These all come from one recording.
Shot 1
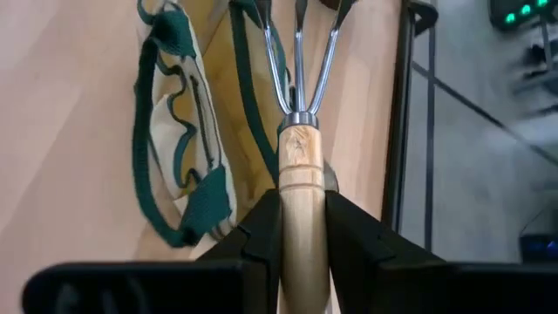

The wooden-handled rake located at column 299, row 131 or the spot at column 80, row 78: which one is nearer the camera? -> the wooden-handled rake located at column 299, row 131
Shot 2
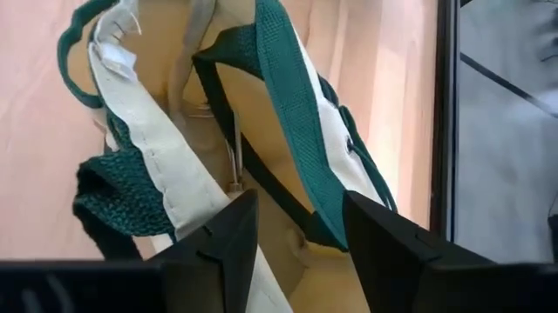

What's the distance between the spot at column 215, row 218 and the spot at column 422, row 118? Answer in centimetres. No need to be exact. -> approx. 33 cm
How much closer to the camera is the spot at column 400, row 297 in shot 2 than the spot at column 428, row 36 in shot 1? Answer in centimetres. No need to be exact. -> 206 cm
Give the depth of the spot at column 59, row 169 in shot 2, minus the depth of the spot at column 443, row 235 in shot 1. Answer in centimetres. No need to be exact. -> -152 cm
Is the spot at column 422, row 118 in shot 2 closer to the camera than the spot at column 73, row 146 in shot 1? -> no
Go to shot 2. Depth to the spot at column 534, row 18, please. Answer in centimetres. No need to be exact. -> approx. 245 cm
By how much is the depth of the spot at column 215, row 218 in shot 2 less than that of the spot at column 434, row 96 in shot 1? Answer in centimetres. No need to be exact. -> 190 cm
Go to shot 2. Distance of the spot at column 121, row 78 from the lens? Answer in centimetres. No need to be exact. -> approx. 9 cm
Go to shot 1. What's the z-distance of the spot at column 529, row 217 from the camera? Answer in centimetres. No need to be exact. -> approx. 222 cm
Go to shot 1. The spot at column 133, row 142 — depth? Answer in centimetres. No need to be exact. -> approx. 26 cm
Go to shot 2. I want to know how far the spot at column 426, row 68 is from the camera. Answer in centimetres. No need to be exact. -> approx. 36 cm
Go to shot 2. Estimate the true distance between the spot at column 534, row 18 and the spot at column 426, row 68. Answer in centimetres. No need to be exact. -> approx. 312 cm
